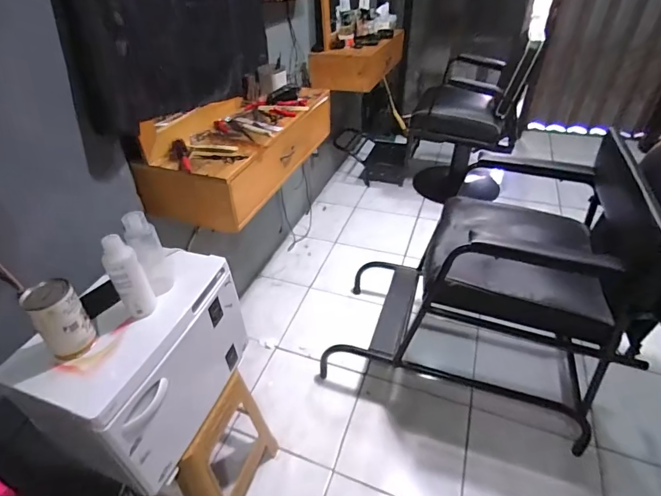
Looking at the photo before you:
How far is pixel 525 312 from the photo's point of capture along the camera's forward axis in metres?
1.186

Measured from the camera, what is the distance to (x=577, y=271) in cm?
109.3

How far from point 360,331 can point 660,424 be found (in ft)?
3.483

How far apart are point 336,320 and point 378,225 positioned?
2.388 ft

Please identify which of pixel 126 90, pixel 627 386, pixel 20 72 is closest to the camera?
pixel 20 72

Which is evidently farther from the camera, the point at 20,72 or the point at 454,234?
the point at 454,234

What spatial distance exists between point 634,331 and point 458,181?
1.680 m

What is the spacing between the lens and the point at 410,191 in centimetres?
261.3

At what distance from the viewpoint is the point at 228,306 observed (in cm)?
99.2

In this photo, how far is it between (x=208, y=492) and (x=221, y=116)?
1.152 m

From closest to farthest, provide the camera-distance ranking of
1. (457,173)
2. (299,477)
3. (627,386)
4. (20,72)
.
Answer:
(20,72) → (299,477) → (627,386) → (457,173)

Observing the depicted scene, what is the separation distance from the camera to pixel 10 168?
78.5 centimetres

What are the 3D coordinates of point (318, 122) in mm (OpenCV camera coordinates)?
(-52, -496, 1564)

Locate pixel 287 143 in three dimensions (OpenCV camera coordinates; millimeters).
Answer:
(-146, -351, 1331)

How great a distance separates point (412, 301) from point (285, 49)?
1354mm

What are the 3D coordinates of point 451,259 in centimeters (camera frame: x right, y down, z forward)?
(33.7, 3.4, 114.6)

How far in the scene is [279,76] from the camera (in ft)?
5.139

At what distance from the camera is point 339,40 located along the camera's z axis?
219.6cm

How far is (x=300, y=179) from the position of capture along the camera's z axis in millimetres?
2273

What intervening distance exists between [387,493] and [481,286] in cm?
72.1

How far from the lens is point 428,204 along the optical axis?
2473mm

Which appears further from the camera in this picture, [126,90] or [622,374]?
[622,374]

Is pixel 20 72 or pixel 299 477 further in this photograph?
pixel 299 477
